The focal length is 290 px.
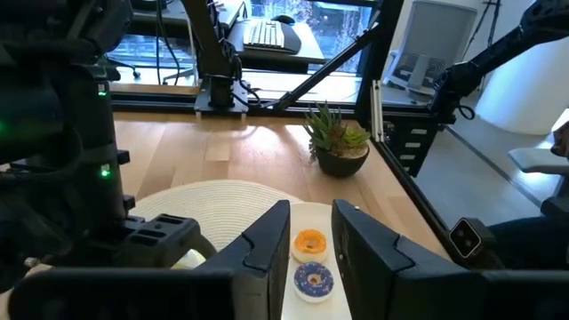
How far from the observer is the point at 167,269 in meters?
0.036

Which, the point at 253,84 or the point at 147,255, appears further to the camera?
the point at 253,84

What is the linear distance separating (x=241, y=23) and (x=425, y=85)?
6.154 feet

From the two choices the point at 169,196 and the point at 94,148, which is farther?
the point at 169,196

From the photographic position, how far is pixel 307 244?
391 millimetres

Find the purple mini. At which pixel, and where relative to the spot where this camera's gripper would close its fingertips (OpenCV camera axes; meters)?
(312, 278), offset (0.021, 0.124, 0.244)

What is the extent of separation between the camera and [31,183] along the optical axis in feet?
0.541

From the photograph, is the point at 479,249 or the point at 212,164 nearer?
the point at 479,249

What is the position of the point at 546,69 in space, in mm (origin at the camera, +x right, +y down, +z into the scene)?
(2479, -893, 2725)

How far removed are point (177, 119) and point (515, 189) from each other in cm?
252.1

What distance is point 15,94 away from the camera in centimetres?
14.7

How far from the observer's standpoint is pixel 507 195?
2.108 metres

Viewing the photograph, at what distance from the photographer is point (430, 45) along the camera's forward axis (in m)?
2.289

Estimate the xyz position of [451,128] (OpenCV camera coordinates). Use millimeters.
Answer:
(1711, -361, 2982)

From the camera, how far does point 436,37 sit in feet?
7.380

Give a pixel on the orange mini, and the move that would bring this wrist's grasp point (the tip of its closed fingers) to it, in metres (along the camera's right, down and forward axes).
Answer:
(310, 242), offset (0.022, 0.090, 0.285)

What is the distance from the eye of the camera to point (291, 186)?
52.0cm

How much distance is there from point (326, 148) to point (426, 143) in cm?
46.4

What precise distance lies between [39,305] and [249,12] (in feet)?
5.044
